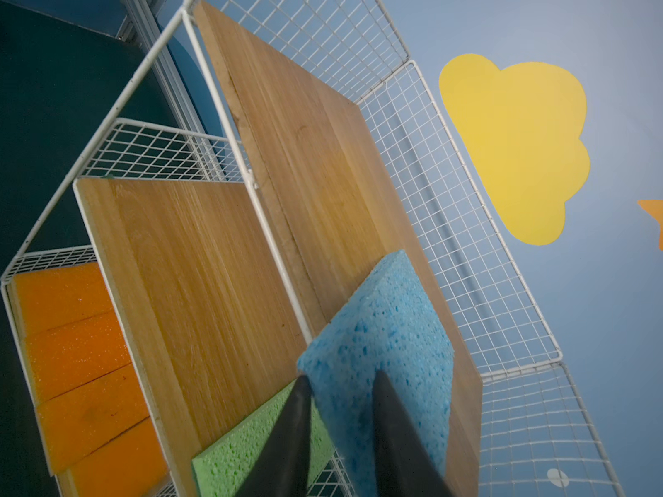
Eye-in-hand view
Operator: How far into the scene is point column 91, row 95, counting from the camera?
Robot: 19.6 in
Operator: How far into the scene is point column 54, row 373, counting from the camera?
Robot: 13.0 in
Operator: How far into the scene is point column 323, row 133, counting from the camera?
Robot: 7.5 in
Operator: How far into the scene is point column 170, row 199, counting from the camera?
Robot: 10.6 in
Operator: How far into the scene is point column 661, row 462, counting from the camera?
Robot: 13.9 in
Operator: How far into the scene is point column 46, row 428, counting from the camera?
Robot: 12.3 in
